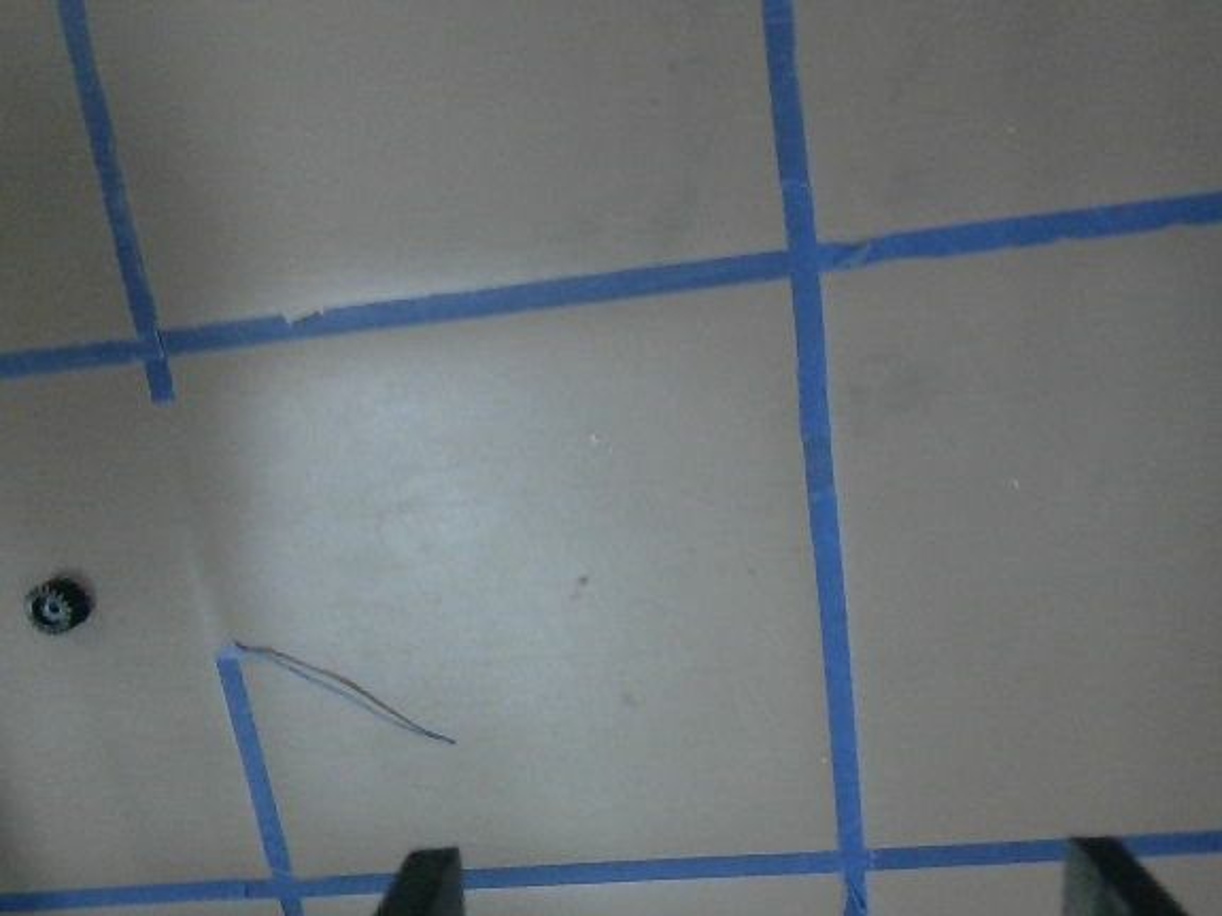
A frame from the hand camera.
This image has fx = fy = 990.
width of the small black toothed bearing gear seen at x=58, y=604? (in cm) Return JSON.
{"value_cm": 2.6}

